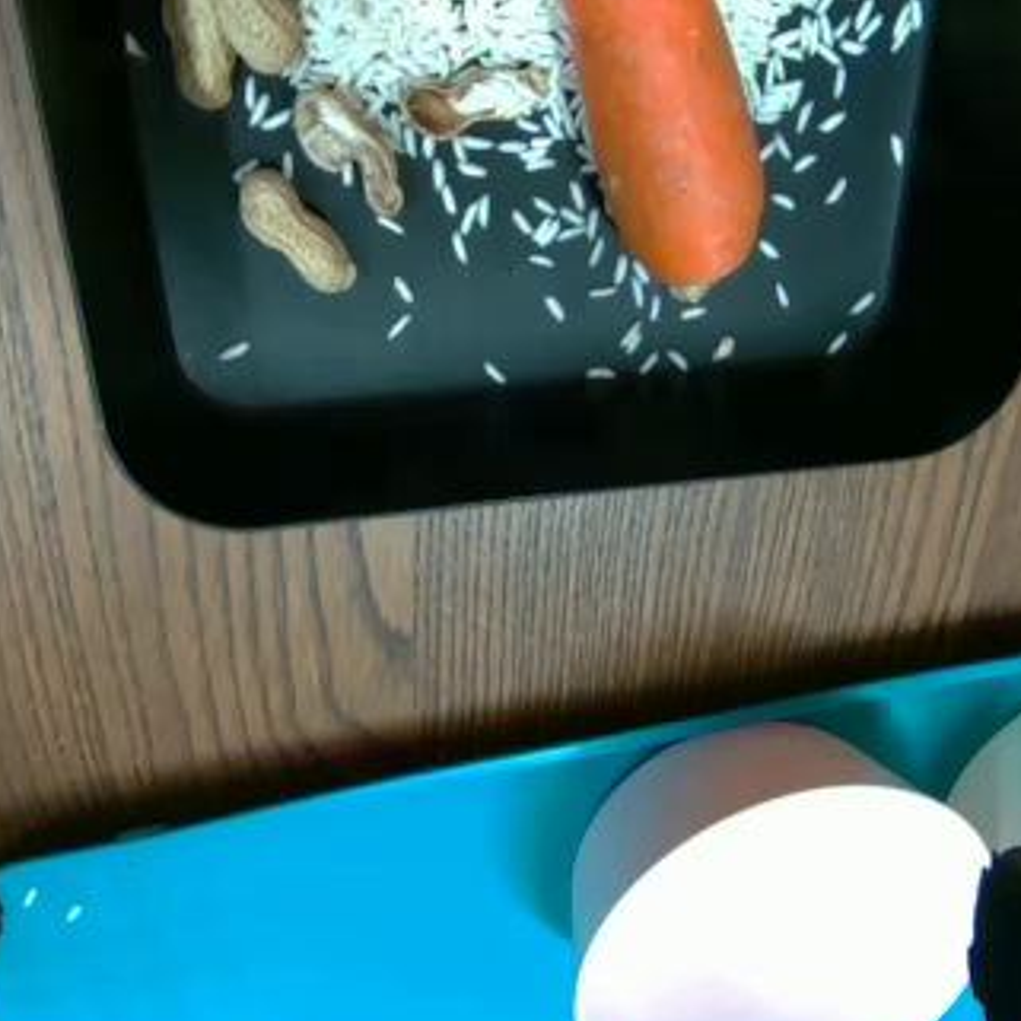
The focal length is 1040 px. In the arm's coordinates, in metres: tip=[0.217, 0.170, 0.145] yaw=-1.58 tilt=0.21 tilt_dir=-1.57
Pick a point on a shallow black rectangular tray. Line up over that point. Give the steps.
Shallow black rectangular tray: at (367, 424)
Going straight down, the gripper lands at: (340, 380)
Gap right in the picture ≈ 0.005 m
Gap up in the picture ≈ -0.009 m
Picture right, in the arm's axes = (cos(yaw), sin(yaw)) = (cos(-1.58), sin(-1.58)) = (-0.009, -1.000)
Picture up, in the arm's axes = (-sin(yaw), cos(yaw)) = (1.000, -0.009)
Move = gap right × picture right + gap up × picture up = 0.005 × (-0.009, -1.000) + (-0.009) × (1.000, -0.009) = (-0.009, -0.005) m
Target = tip + move = (0.217, 0.170) + (-0.009, -0.005) = (0.208, 0.165) m
Length of the move = √((-0.009)² + (-0.005)²) = 0.010 m
Lined up before the move (within 0.02 m)? 0.010 < 0.02, so yes
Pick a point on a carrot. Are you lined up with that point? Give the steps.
Carrot: at (663, 87)
Going straight down, the gripper lands at: (340, 380)
Gap right in the picture ≈ 0.058 m
Gap up in the picture ≈ 0.062 m
Picture right, in the arm's axes = (cos(yaw), sin(yaw)) = (cos(-1.58), sin(-1.58)) = (-0.009, -1.000)
Picture up, in the arm's axes = (-sin(yaw), cos(yaw)) = (1.000, -0.009)
Move = gap right × picture right + gap up × picture up = 0.058 × (-0.009, -1.000) + 0.062 × (1.000, -0.009) = (0.061, -0.059) m
Target = tip + move = (0.217, 0.170) + (0.061, -0.059) = (0.278, 0.111) m
Length of the move = √(0.061² + (-0.059)²) = 0.085 m
Lined up (within 0.02 m)? 0.085 ≥ 0.02, so no
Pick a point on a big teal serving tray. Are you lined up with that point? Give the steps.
Big teal serving tray: at (310, 943)
Going straight down, the gripper lands at: (340, 380)
Gap right in the picture ≈ -0.017 m
Gap up in the picture ≈ -0.170 m
Picture right, in the arm's axes = (cos(yaw), sin(yaw)) = (cos(-1.58), sin(-1.58)) = (-0.009, -1.000)
Picture up, in the arm's axes = (-sin(yaw), cos(yaw)) = (1.000, -0.009)
Move = gap right × picture right + gap up × picture up = -0.017 × (-0.009, -1.000) + (-0.170) × (1.000, -0.009) = (-0.170, 0.019) m
Target = tip + move = (0.217, 0.170) + (-0.170, 0.019) = (0.047, 0.189) m
Length of the move = √((-0.170)² + 0.019²) = 0.171 m
Lined up (within 0.02 m)? 0.171 ≥ 0.02, so no
